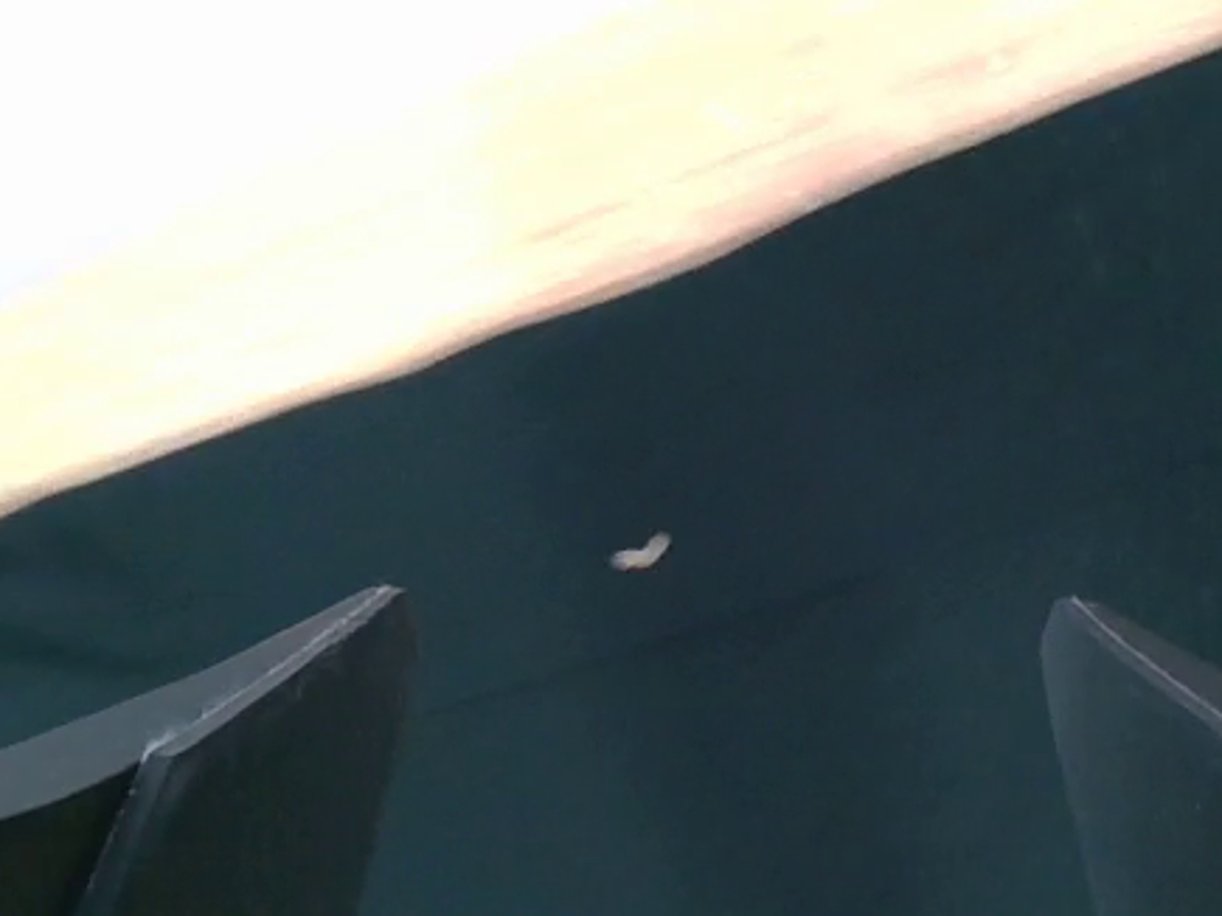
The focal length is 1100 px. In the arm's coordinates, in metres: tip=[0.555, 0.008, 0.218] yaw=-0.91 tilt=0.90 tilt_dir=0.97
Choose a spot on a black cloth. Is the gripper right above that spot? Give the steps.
Black cloth: pixel (1167, 355)
Going straight down, the gripper lands at: (964, 525)
Offset right in the image ~ 0.056 m
Offset up in the image ~ 0.049 m
Image right, in the arm's axes = (cos(yaw), sin(yaw)) = (cos(-0.91), sin(-0.91)) = (0.614, -0.790)
Image up, in the arm's axes = (-sin(yaw), cos(yaw)) = (0.790, 0.614)
Move = offset right * image right + offset up * image up = 0.056 * (0.614, -0.790) + 0.049 * (0.790, 0.614) = (0.073, -0.014) m
Goal = tip + move = (0.555, 0.008) + (0.073, -0.014) = (0.628, -0.006) m
Distance to move = sqrt(0.073**2 + (-0.014)**2) = 0.074 m
Lined up (within 0.02 m)? 0.074 >= 0.02, so no
